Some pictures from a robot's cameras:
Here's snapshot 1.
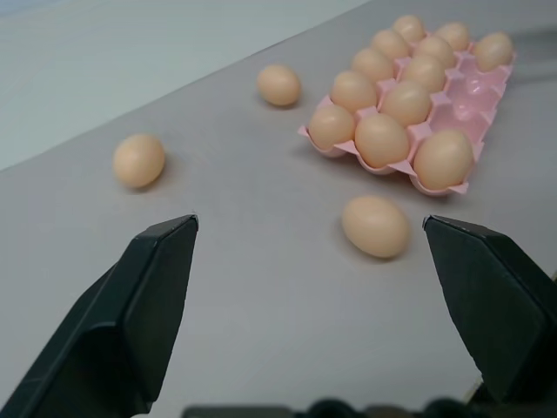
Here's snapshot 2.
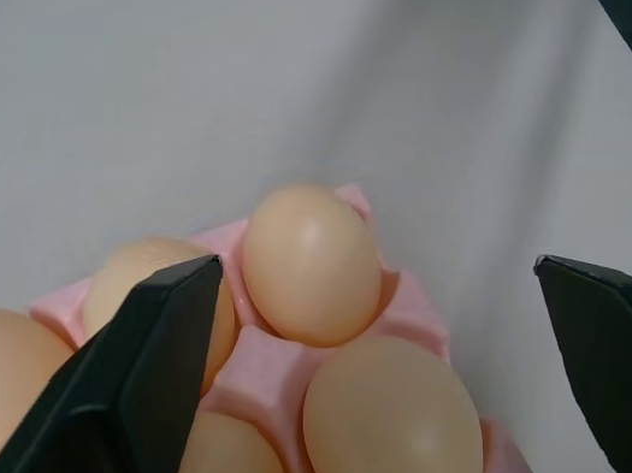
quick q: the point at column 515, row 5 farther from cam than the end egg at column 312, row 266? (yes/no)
yes

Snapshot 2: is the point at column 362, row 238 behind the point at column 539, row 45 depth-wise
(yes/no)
no

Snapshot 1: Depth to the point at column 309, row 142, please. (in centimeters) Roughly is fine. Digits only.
32

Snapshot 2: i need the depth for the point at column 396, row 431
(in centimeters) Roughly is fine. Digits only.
9

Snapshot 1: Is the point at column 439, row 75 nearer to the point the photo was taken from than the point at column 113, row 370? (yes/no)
no

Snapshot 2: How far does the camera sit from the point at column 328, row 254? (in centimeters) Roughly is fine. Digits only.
12

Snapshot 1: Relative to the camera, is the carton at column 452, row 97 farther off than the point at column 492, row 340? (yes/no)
yes

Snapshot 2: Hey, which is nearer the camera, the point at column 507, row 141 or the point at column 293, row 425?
point at column 293, row 425

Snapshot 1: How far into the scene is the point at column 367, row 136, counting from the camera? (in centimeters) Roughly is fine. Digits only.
27

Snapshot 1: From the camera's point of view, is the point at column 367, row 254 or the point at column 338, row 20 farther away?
point at column 338, row 20

